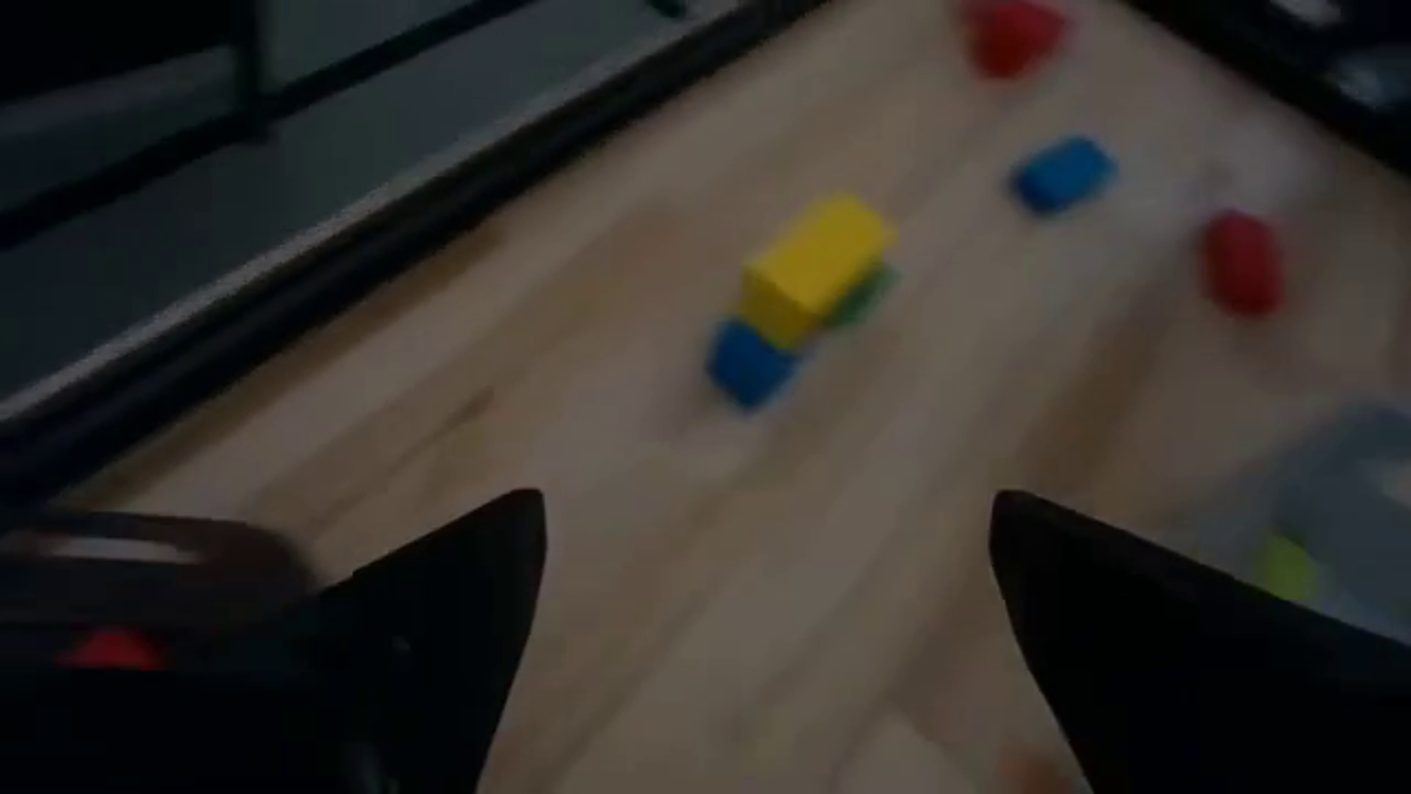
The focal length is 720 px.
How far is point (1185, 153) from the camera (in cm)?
44.9
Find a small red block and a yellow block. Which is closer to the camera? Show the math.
Small red block: pixel (1242, 252), depth ≈ 38.7 cm
Yellow block: pixel (816, 263), depth ≈ 26.3 cm
Depths: 26.3 < 38.7
Closer: yellow block
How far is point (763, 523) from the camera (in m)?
0.274
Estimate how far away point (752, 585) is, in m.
0.262
